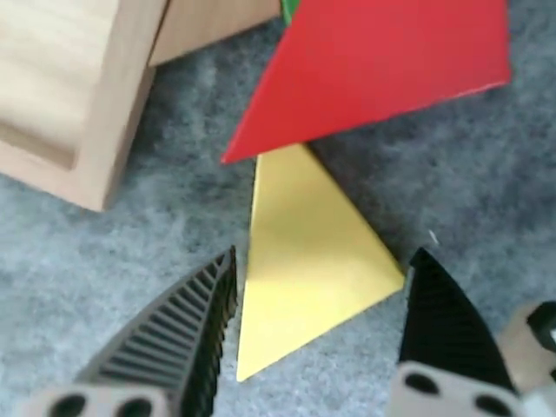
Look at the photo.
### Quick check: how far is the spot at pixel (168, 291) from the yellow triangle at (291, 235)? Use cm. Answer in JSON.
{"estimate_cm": 3.6}

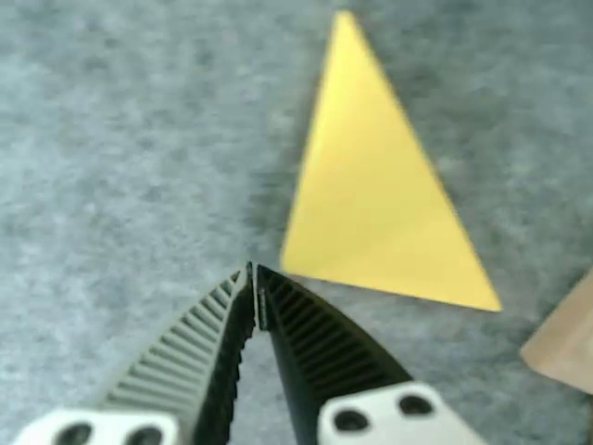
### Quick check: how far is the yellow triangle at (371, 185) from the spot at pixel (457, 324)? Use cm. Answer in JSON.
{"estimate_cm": 5.5}

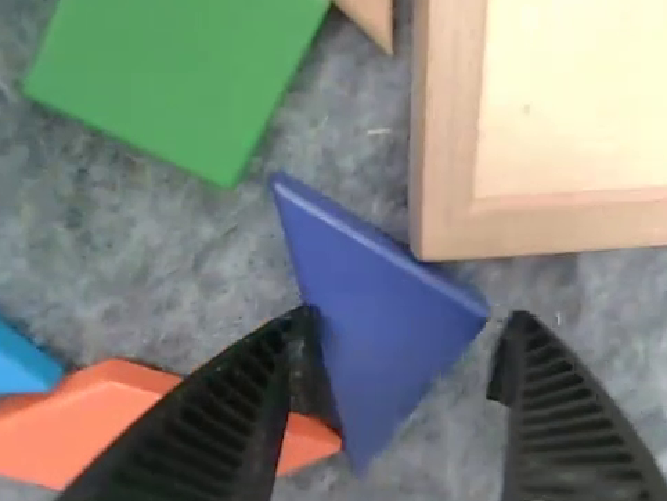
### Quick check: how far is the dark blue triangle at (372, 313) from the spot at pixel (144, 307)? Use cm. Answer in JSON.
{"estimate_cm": 4.5}

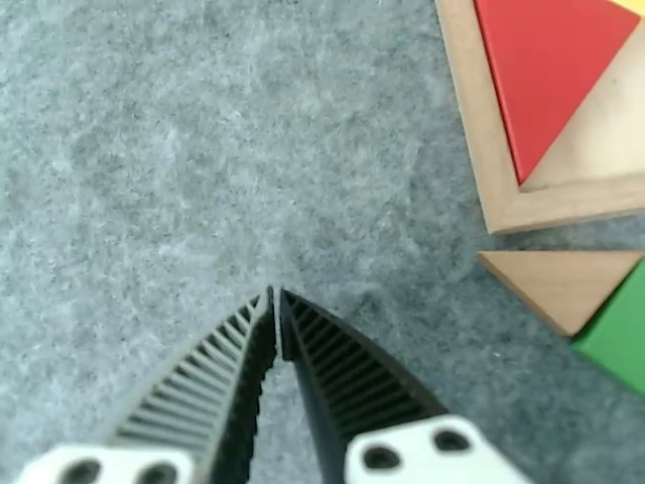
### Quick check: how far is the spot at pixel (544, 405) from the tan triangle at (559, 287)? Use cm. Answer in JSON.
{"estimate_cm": 3.6}

